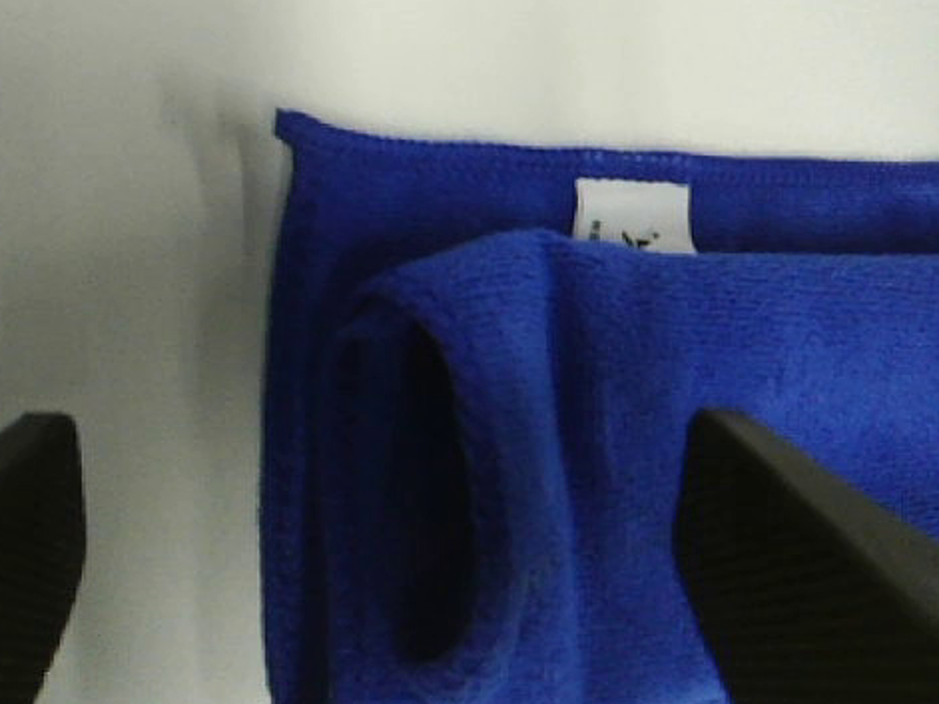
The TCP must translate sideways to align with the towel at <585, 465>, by 3.1cm right.
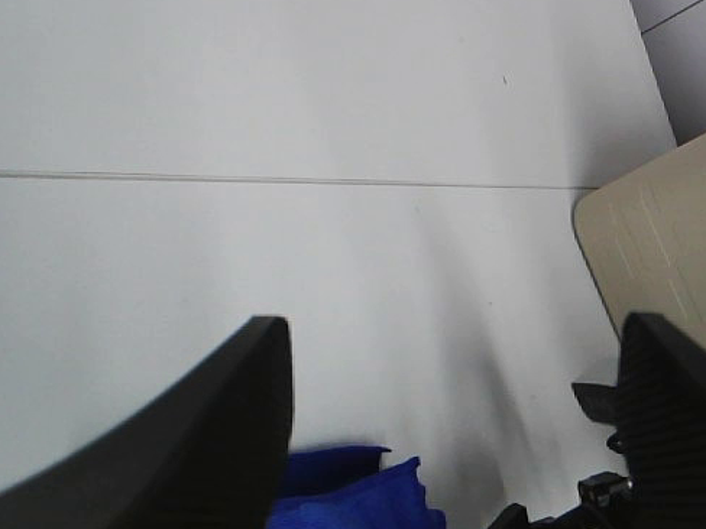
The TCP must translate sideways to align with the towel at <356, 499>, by 4.3cm left.
